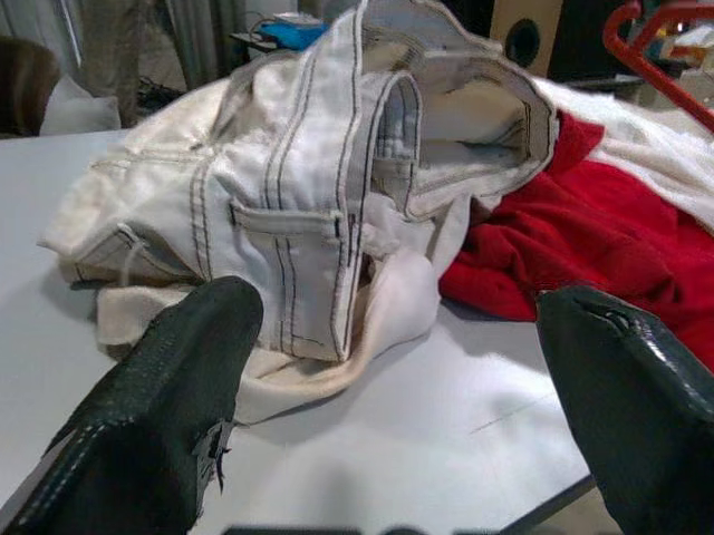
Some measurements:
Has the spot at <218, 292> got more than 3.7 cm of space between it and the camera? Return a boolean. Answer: True
